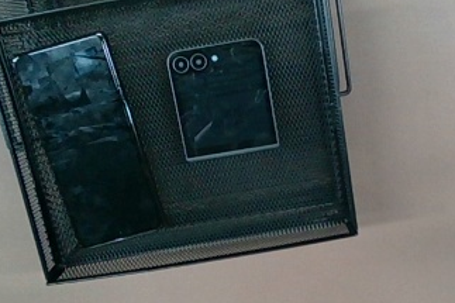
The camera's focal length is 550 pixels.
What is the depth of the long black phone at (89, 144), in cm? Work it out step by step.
True size ≈ 15.3 cm
Opposite edges: (56, 47), (122, 237)
Size in pixels = √((122 − 56)² + (237 − 47)²) = 201 px
Distance = focal length × true size ÷ size in pixels = 550 × 15.3 ÷ 201 = 41.9 cm
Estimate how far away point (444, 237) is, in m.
0.58
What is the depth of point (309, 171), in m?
0.53
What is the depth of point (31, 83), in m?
0.40
